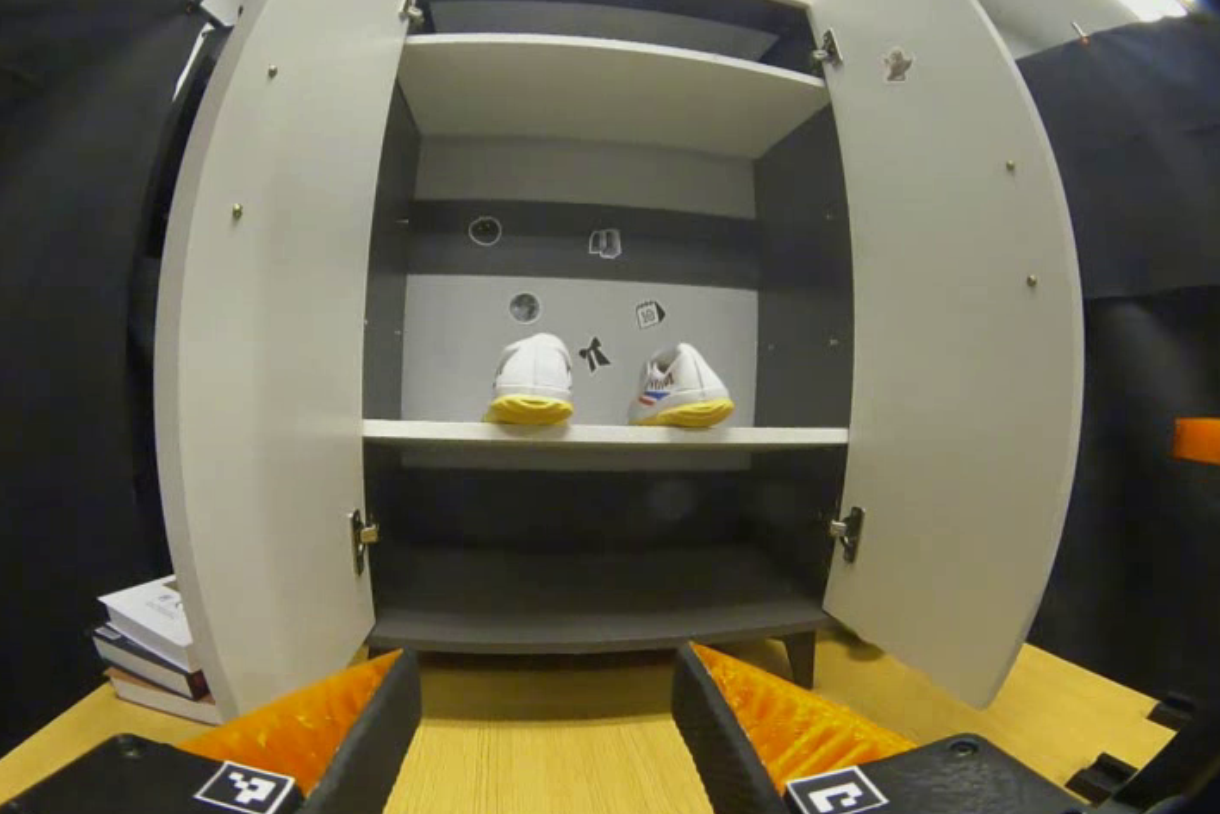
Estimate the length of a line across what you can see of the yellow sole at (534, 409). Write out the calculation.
True size ≈ 6.5 cm
Edges: (488, 409), (572, 409)
Size in the image = 572 - 488 = 84 px
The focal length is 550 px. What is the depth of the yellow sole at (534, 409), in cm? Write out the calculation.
Depth = focal length * true size / size in the image = 550 * 6.5 / 84 = 42.6 cm
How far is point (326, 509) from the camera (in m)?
0.35
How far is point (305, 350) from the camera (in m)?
0.32
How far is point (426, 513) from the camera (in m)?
0.68
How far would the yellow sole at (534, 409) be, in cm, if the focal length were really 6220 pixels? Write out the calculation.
Depth = focal length * true size / size in the image = 6220 * 6.5 / 84 = 481.3 cm
